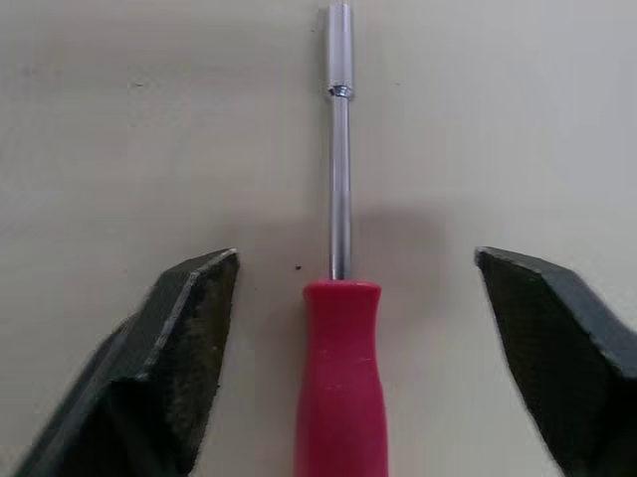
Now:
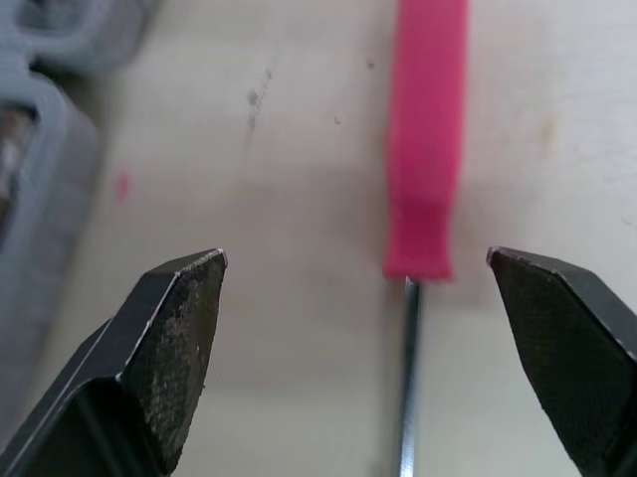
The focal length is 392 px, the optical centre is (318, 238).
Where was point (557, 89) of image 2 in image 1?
out of view
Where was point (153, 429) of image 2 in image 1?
on the gripper
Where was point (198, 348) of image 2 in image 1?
on the gripper
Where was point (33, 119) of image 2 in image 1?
out of view
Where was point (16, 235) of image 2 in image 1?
out of view
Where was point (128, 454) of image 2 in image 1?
on the gripper
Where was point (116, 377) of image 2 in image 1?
on the gripper
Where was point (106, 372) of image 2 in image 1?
on the gripper
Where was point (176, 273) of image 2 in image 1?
on the gripper
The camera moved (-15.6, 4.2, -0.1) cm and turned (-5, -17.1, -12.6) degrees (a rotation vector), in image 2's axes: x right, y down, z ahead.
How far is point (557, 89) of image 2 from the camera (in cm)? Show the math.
In image 1: out of view, so can't triangulate
Estimated depth ≈ 11.3 cm
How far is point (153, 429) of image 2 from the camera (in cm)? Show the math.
In image 1: it moves with the camera, so can't triangulate
Estimated depth ≈ 6.1 cm
